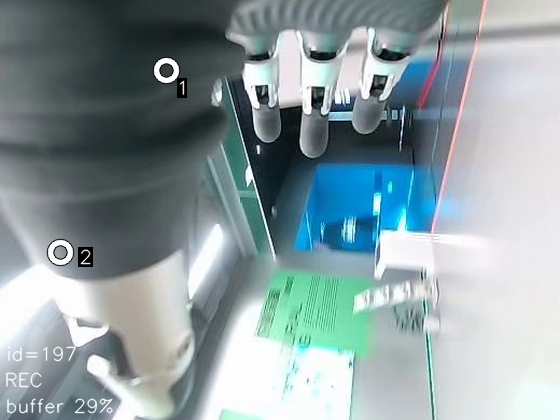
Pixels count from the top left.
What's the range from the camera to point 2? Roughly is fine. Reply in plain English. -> The camera is 6 cm from point 2.
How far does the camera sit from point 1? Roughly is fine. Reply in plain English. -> That's 6 cm.
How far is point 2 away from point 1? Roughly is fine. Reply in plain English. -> Looks like 4 cm.
